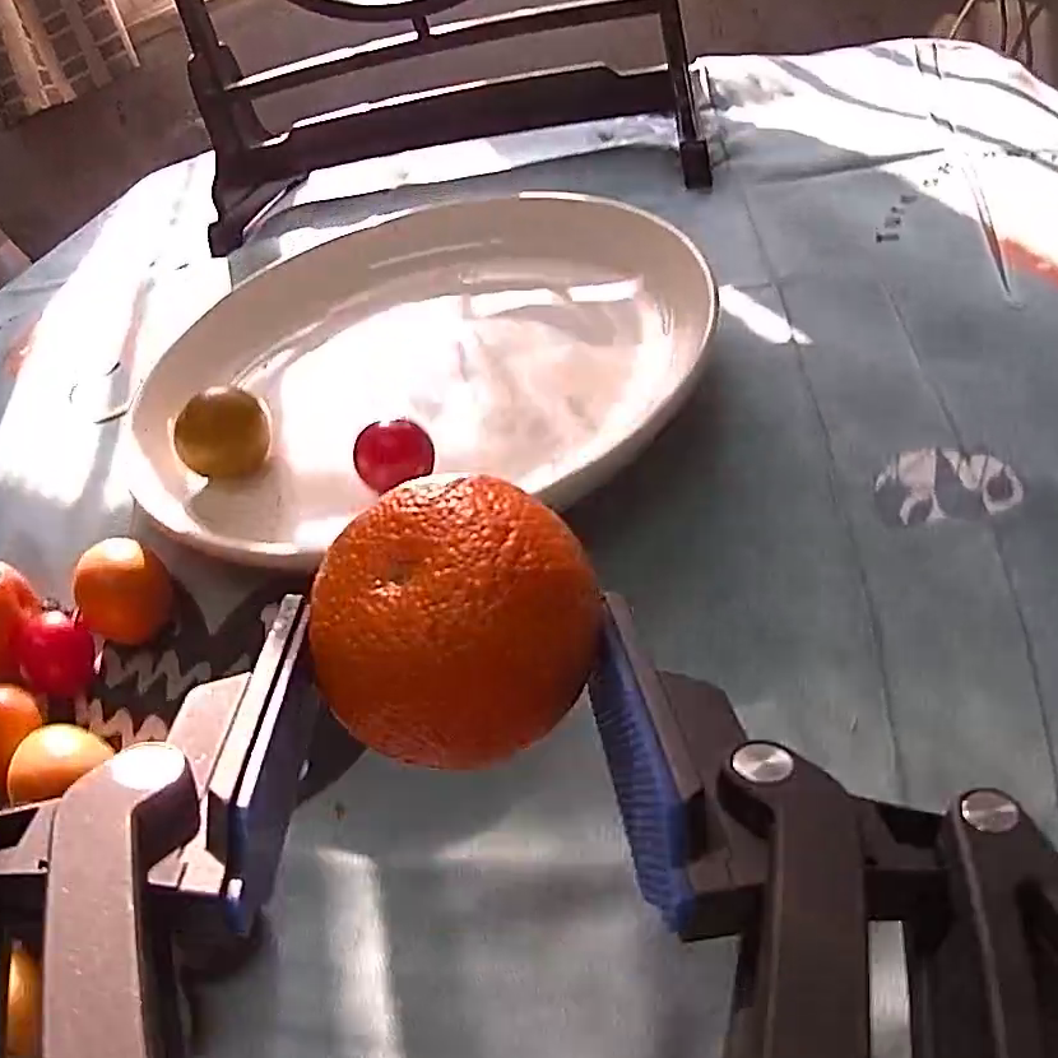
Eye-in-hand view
Find the real distance, not the image one, between the small red fruit at (x=395, y=453) and the tangerine at (x=453, y=608). Answer: Around 170 millimetres, point to point.
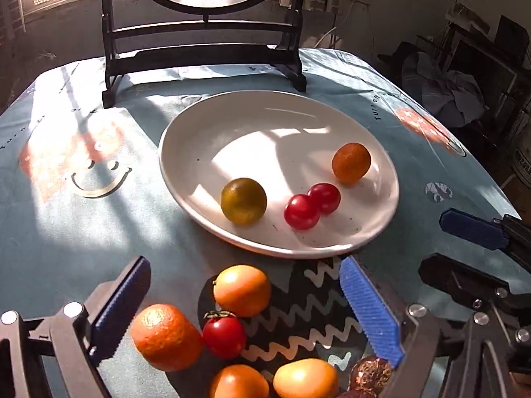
Find the real distance, not the image one, between the orange at (x=164, y=336) and the yellow fruit at (x=305, y=385). Answer: Around 88 millimetres, point to point.
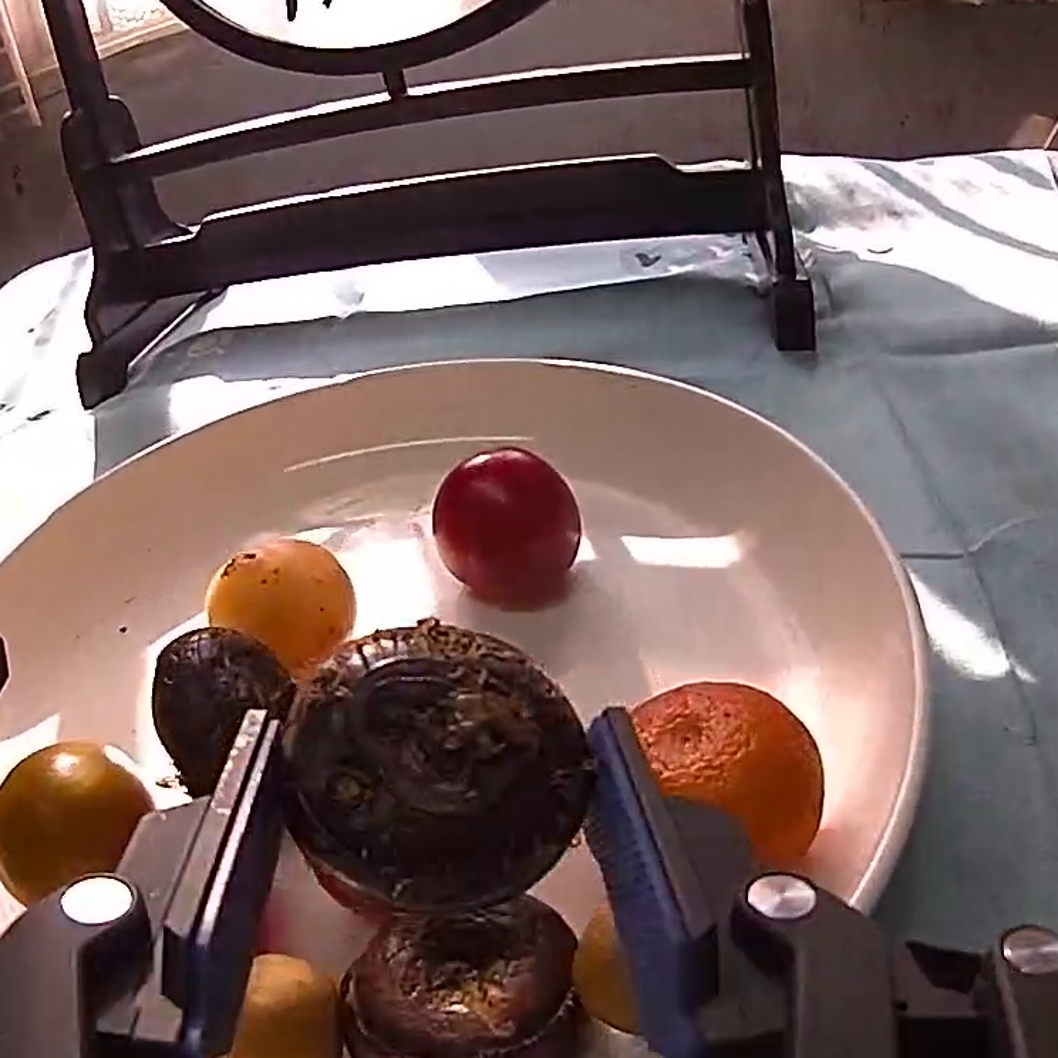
Find the real distance, not the image one, between the white plate at (x=727, y=556) and the red tomato at (x=506, y=518). Answer: Around 63 millimetres, point to point.
